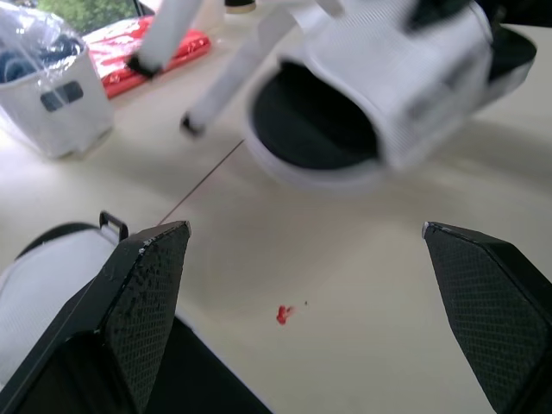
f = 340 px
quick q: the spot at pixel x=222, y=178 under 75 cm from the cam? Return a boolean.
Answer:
True
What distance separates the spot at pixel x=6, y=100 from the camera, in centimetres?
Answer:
31.9 cm
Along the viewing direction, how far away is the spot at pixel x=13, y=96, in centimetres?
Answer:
31.5 cm
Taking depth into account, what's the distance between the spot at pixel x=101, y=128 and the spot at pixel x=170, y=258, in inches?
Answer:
14.6 in
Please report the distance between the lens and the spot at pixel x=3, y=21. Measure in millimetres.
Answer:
322 mm
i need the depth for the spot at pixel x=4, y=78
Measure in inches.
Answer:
12.7 in
